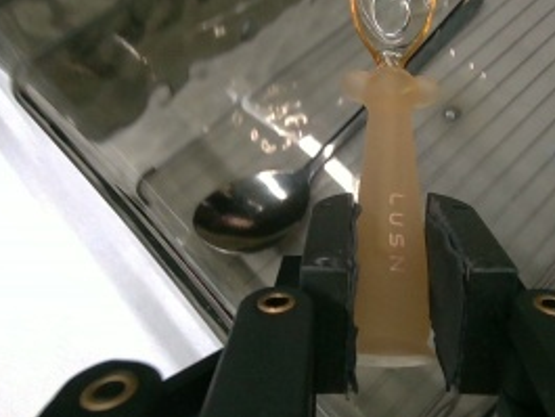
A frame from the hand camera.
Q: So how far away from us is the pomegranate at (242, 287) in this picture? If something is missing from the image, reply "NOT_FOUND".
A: NOT_FOUND
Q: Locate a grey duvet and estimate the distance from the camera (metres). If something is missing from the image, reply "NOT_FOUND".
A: NOT_FOUND
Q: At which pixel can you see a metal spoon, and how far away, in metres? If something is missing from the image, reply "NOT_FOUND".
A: (248, 210), 0.182 meters
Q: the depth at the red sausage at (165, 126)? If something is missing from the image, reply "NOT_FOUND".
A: NOT_FOUND
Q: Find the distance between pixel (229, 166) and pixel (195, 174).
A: 0.015 meters
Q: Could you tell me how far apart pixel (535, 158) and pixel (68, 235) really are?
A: 0.205 meters
